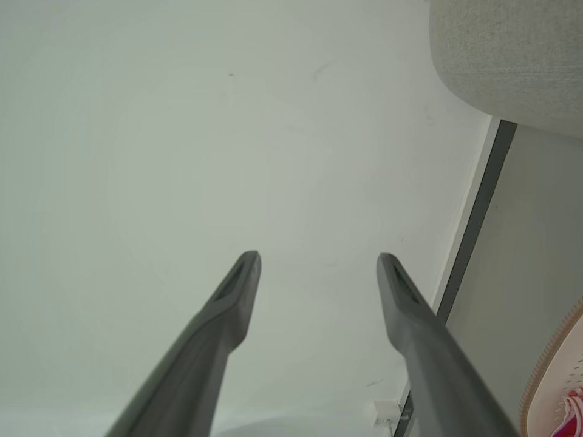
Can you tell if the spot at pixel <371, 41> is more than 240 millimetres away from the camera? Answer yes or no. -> yes
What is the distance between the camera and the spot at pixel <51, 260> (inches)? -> 28.8 inches
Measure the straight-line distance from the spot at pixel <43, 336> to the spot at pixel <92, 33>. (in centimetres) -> 77.1 centimetres
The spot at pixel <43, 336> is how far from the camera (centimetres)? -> 82.4 centimetres
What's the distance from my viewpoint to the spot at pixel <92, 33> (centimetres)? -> 54.8 centimetres
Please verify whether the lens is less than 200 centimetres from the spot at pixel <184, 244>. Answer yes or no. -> yes
